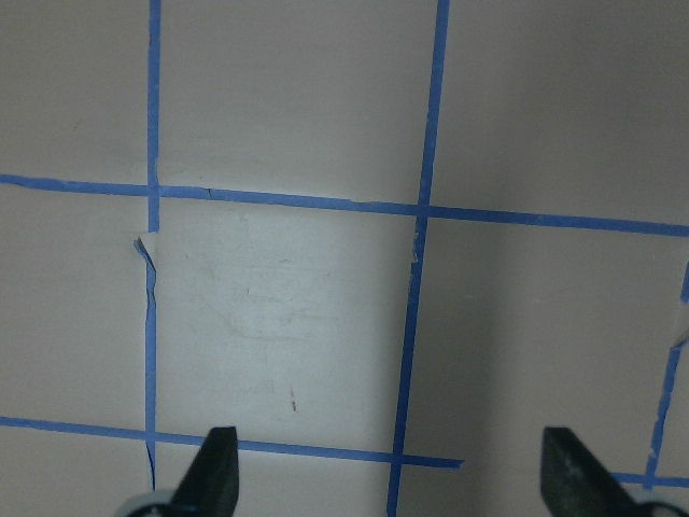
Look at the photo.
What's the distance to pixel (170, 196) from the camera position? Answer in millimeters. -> 447 millimeters
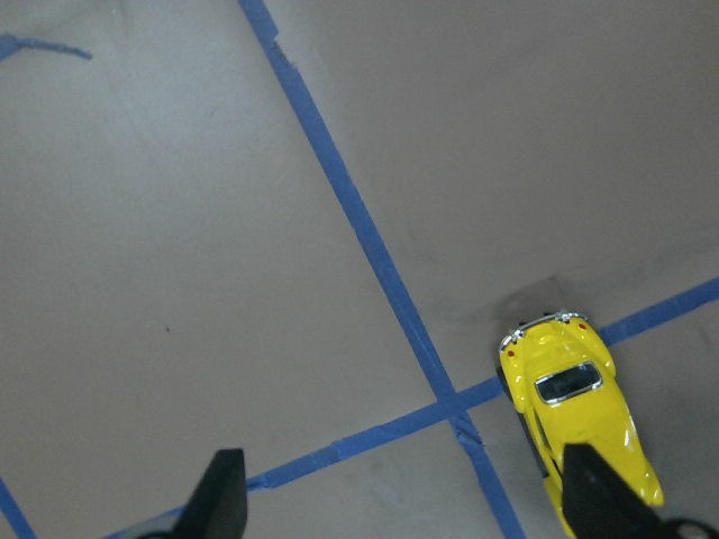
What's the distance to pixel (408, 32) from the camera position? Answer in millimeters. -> 230 millimeters
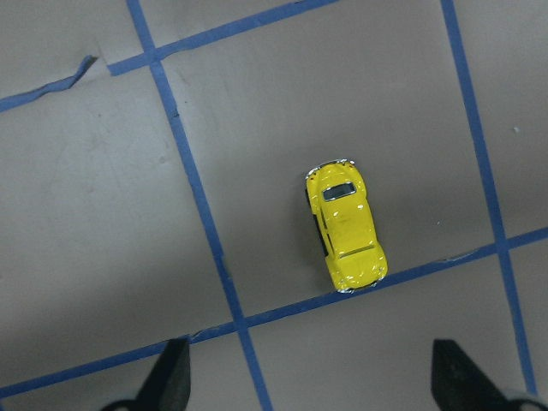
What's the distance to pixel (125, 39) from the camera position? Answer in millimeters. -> 322 millimeters
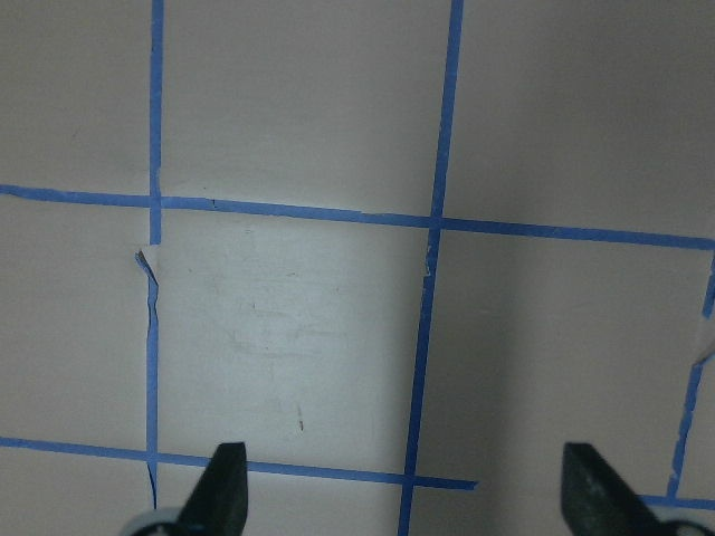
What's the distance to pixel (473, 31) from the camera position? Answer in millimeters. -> 414 millimeters
